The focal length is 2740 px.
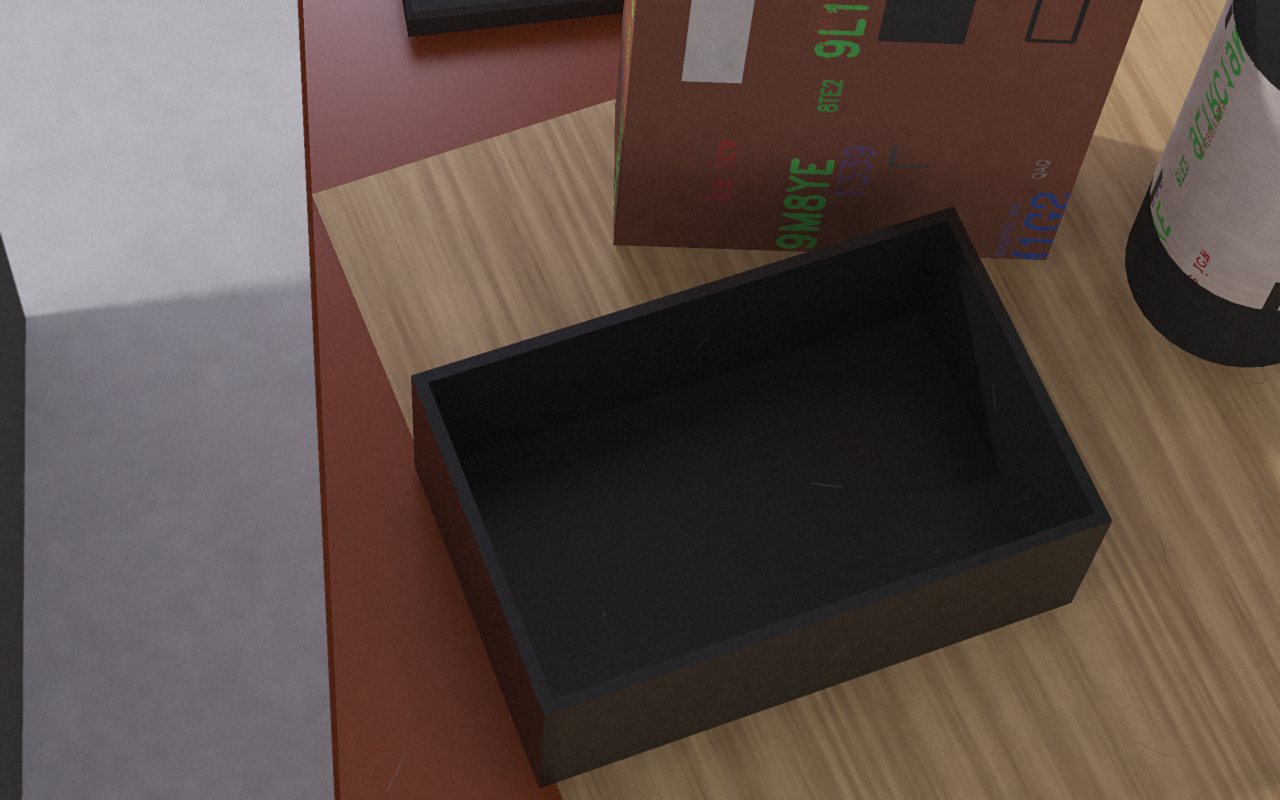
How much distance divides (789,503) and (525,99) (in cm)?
18.0

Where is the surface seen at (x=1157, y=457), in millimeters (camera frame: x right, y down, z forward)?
(172, 19, 913)

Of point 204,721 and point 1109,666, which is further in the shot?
point 204,721

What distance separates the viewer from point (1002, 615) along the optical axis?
2.859 ft

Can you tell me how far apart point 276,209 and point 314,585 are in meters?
0.295

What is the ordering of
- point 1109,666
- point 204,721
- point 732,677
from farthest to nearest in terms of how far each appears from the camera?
point 204,721, point 1109,666, point 732,677

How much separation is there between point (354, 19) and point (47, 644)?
0.927m

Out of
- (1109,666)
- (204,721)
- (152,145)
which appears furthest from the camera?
(152,145)

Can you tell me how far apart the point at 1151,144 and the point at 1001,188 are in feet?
0.306

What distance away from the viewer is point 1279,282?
88.0 cm

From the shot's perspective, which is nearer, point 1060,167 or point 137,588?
point 1060,167

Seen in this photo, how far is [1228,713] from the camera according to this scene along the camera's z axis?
0.873 metres

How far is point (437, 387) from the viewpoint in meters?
0.845

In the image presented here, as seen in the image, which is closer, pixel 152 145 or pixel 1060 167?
pixel 1060 167

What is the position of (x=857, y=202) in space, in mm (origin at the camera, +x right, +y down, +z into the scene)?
(72, -66, 912)

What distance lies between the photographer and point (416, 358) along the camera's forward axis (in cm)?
91.5

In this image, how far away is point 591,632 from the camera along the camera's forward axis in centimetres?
87.0

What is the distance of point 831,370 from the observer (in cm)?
91.8

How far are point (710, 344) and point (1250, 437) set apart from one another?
0.186 m

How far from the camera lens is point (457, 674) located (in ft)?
2.838

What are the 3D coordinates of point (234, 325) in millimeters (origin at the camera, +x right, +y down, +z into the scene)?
(-284, -52, 1923)

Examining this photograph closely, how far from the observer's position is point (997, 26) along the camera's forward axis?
0.822 meters

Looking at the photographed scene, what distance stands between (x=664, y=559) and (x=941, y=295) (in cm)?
12.7
